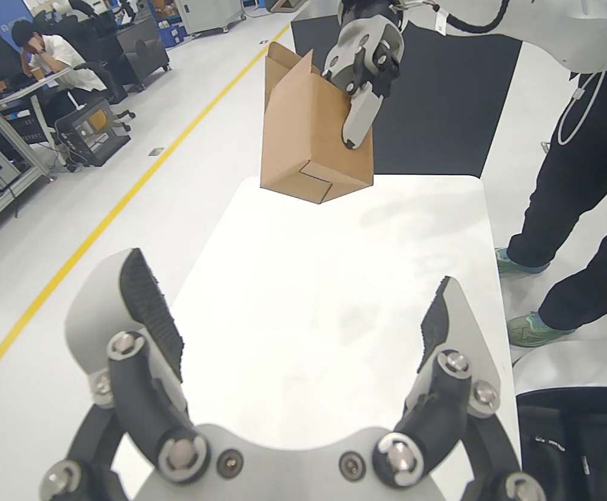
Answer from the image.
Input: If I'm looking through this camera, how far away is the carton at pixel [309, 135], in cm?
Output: Approximately 23.8cm.
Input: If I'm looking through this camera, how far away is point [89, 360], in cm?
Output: Approximately 7.7cm.
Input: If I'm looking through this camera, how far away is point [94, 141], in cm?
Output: Approximately 253.6cm.
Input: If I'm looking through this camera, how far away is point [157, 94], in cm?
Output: Approximately 364.5cm.
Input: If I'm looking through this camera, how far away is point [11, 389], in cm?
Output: Approximately 121.8cm.
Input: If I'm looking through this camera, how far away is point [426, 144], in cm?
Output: Approximately 118.5cm.
